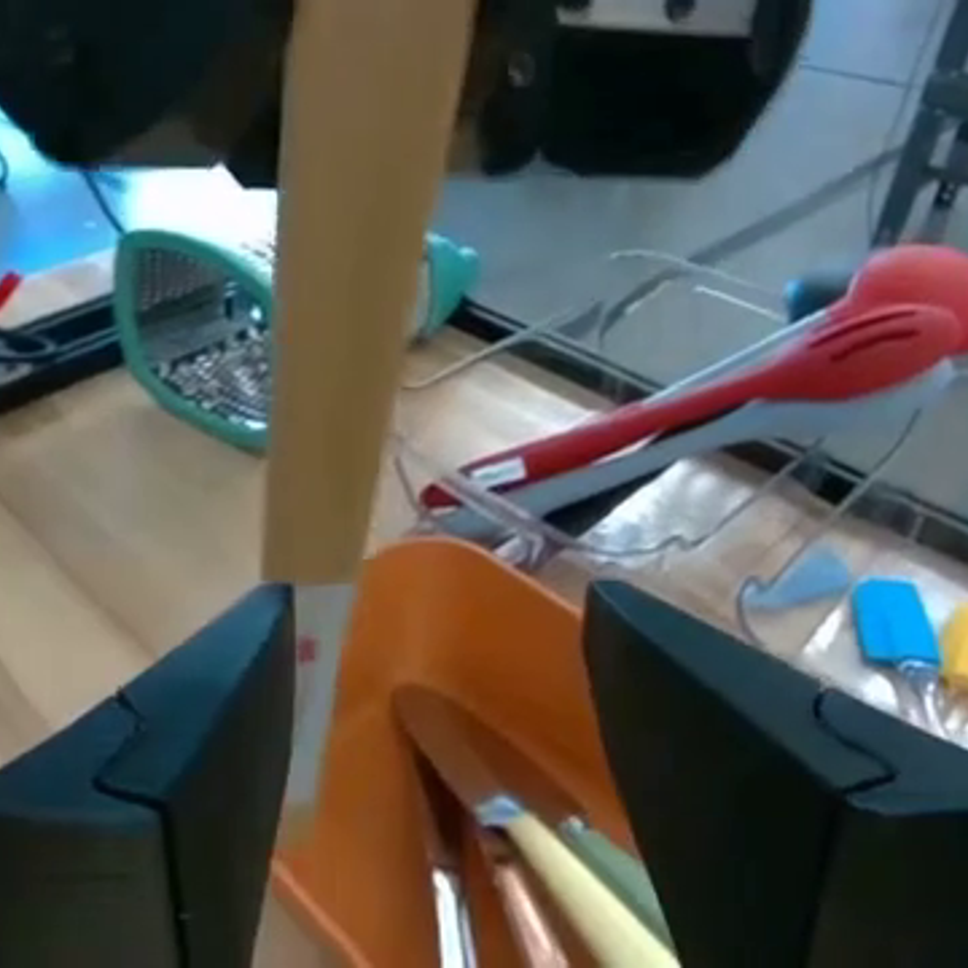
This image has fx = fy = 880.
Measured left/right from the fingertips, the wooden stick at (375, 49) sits 10 mm to the left.
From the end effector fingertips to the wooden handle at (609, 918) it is 190 mm.
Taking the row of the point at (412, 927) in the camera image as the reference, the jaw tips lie above it.
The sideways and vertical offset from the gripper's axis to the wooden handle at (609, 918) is 57 mm to the right and 154 mm down.
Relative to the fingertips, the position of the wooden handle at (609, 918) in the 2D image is lower.
